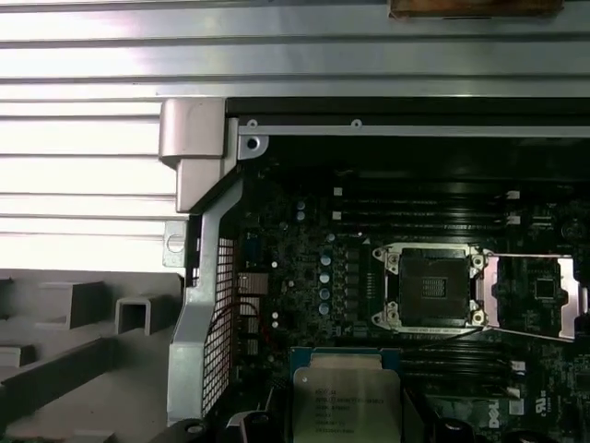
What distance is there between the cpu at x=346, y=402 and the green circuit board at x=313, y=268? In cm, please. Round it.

18 cm

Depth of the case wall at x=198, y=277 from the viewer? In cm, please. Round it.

19 cm

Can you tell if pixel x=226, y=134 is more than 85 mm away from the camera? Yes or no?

yes

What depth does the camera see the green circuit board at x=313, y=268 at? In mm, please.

313 mm

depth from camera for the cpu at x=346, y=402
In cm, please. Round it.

14 cm

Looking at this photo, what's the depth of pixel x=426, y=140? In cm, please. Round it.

18 cm

